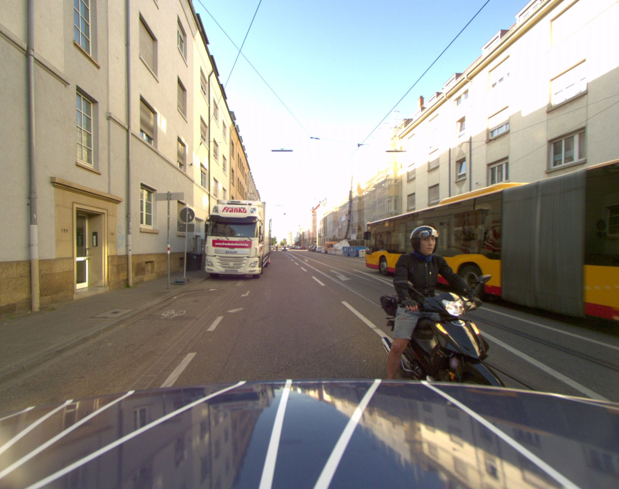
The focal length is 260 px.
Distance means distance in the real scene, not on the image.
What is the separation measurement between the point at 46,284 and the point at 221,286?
18.7ft

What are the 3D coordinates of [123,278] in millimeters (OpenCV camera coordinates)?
(-6342, 1144, 8391)

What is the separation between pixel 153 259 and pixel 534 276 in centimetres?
1207

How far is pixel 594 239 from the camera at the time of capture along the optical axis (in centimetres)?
472

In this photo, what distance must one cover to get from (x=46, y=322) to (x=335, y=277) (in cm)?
1073

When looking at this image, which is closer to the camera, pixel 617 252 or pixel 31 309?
pixel 617 252

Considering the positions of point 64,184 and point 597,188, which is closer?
point 597,188

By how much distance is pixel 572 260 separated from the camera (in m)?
5.05

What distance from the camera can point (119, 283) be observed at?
8.21 m

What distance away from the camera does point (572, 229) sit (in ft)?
16.6

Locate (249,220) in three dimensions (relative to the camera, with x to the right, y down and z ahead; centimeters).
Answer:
(-276, -105, 1152)

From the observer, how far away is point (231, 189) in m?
28.8

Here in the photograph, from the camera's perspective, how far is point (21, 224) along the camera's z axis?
4910mm

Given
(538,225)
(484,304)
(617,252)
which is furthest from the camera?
(538,225)

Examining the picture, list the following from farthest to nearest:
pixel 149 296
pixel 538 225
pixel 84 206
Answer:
pixel 149 296 > pixel 84 206 > pixel 538 225

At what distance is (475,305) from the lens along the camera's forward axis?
7.70ft

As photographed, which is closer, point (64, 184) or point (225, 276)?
point (64, 184)

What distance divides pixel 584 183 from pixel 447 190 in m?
20.7

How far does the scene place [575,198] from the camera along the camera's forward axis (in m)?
5.05

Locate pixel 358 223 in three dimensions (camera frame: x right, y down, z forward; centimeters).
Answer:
(756, -334, 4298)

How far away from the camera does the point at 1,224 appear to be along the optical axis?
4.54 m

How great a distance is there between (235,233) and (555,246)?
10006 millimetres

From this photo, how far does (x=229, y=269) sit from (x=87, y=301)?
521 centimetres
